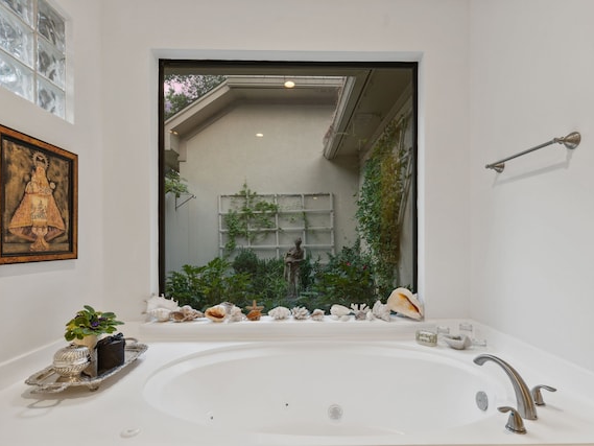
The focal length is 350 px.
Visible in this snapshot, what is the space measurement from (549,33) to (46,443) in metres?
2.20

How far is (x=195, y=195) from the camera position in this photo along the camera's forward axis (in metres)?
2.15

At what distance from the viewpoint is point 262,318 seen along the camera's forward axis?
2.06m

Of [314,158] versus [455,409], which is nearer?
[455,409]

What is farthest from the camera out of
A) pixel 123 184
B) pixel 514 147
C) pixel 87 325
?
pixel 123 184

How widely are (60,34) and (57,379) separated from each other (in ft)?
5.06

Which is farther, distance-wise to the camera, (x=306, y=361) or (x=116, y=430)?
(x=306, y=361)

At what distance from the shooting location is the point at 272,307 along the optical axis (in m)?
2.16

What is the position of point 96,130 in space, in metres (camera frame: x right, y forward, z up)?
(-1.08, 1.88, 0.50)

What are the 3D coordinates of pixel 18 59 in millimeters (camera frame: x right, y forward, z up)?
(-1129, 1411, 664)

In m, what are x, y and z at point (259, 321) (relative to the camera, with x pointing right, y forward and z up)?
(-0.21, 1.98, -0.56)

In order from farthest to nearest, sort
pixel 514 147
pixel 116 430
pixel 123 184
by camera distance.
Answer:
pixel 123 184 → pixel 514 147 → pixel 116 430

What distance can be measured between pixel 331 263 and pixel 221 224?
725 millimetres

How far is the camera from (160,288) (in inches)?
81.3

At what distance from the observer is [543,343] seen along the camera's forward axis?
1.41 m

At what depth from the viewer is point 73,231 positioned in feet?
5.39

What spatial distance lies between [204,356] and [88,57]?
165cm

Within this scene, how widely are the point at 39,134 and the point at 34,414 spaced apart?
3.46 ft

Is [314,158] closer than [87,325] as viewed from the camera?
No

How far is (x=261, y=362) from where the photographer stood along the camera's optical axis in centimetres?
176

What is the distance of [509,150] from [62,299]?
2.17m

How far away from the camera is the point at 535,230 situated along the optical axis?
4.76 ft

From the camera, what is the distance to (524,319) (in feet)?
5.00
